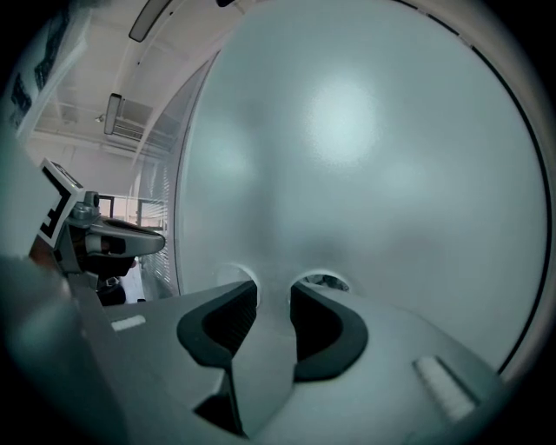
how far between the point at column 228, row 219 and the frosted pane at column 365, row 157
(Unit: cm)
29.6 cm
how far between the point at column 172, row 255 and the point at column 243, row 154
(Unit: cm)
49.2 cm
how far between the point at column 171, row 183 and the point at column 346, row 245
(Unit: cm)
66.2 cm
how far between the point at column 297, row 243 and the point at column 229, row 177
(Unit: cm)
20.4 cm
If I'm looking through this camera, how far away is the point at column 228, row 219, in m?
0.276 m
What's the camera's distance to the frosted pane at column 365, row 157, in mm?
192 mm
